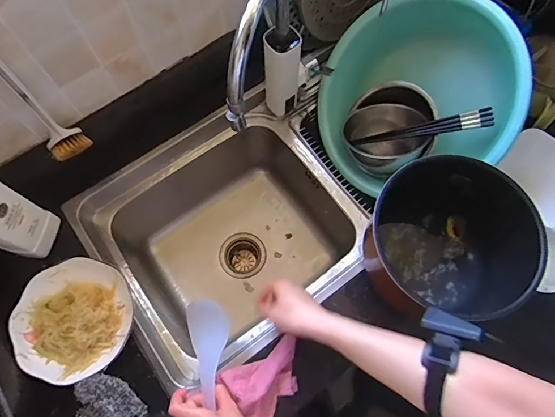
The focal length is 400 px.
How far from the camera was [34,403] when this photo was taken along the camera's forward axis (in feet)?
1.98

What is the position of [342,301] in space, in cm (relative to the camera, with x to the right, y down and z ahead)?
(11.3, 16.0, 69.2)

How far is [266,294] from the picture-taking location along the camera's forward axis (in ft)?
2.06

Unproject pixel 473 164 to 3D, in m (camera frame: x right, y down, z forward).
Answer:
(0.288, -0.065, 0.591)

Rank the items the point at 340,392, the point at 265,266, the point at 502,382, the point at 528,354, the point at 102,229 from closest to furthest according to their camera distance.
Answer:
the point at 502,382
the point at 528,354
the point at 102,229
the point at 265,266
the point at 340,392

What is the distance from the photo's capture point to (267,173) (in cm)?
98.5

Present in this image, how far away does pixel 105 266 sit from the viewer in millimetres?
664

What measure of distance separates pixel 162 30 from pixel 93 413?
0.58m

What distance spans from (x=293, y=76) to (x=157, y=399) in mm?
594

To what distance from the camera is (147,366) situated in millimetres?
645

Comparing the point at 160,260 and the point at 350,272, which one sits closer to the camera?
the point at 350,272

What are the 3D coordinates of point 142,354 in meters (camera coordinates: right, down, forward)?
(-0.219, 0.237, 0.651)

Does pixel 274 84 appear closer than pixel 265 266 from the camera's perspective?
Yes

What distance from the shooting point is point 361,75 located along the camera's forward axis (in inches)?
34.74

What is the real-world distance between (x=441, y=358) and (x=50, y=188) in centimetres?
69.2

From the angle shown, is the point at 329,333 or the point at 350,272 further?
the point at 350,272

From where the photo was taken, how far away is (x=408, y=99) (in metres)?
0.80

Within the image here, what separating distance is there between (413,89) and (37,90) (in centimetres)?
64.7

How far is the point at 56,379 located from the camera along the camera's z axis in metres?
0.62

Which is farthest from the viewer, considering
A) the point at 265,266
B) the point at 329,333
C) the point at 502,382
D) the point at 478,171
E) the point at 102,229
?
the point at 265,266

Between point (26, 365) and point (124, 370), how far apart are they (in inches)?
5.73

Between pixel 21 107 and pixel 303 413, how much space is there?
966 mm

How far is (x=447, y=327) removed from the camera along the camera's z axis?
0.47 meters
